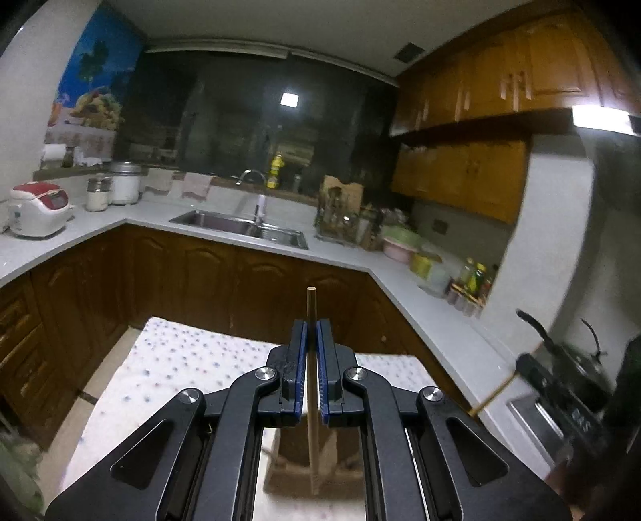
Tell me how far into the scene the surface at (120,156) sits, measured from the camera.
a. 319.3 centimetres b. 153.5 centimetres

b

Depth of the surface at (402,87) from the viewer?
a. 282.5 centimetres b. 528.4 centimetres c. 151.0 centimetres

c

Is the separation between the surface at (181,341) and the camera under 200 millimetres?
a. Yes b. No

b

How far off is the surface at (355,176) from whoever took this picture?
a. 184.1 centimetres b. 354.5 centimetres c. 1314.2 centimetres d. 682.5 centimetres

a

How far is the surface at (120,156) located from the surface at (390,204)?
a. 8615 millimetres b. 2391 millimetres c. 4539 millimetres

b

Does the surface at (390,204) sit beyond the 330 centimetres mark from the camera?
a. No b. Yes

a

